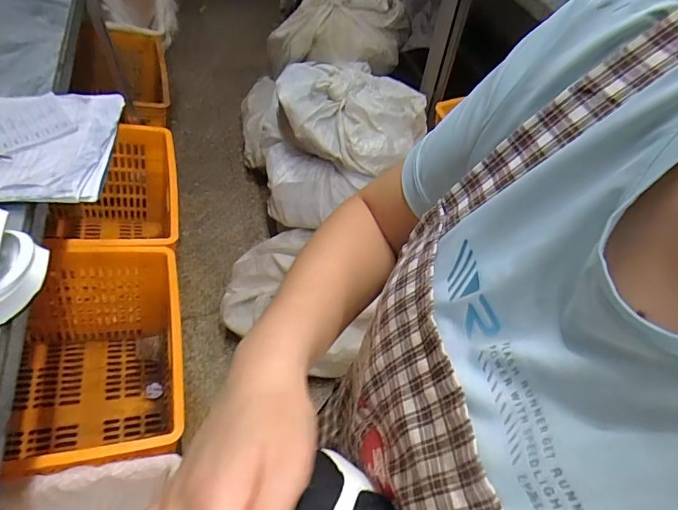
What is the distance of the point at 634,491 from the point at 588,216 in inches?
4.10

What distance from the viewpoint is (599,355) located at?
0.174 metres

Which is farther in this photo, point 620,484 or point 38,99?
point 38,99

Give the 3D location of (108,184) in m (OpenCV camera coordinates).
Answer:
(-0.757, -0.230, 1.417)

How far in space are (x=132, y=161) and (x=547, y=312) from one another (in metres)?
1.412

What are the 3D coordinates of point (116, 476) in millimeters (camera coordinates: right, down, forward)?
(-377, 376, 734)

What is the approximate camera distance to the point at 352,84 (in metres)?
1.338

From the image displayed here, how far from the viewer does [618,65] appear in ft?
0.665

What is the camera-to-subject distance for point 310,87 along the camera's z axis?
1.350 meters

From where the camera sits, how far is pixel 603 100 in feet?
0.660

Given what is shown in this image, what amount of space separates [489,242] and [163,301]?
111.4 centimetres

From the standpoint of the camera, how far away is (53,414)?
1086 mm

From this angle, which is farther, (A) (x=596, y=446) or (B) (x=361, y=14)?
(B) (x=361, y=14)

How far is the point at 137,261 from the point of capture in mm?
1056

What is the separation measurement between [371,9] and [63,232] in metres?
1.444

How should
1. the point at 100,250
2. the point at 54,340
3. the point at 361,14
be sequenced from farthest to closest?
the point at 361,14 → the point at 54,340 → the point at 100,250

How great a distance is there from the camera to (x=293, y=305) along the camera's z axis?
0.282 meters

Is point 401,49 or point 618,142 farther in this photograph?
point 401,49

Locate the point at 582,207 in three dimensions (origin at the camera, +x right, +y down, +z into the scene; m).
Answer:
(0.106, -0.021, 0.189)

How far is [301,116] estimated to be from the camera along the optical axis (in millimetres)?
1336

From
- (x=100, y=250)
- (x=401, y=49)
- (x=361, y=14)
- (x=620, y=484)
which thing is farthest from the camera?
(x=401, y=49)

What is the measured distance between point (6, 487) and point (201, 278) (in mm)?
962

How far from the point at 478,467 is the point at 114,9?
213.2 cm
